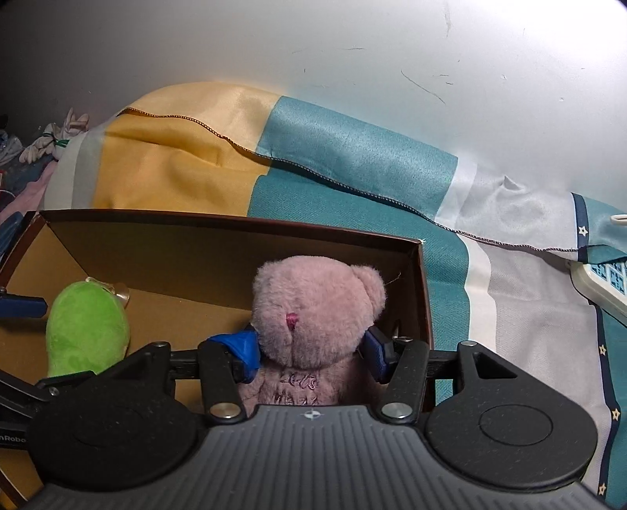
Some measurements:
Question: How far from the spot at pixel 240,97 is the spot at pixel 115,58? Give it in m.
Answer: 0.284 meters

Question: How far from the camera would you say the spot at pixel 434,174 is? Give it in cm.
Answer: 31.1 centimeters

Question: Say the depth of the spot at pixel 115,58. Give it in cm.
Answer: 33.0 centimeters

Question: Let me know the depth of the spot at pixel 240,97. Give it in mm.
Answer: 333 millimeters

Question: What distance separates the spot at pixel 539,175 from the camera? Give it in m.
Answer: 0.300 meters

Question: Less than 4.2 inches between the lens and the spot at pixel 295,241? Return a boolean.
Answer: false

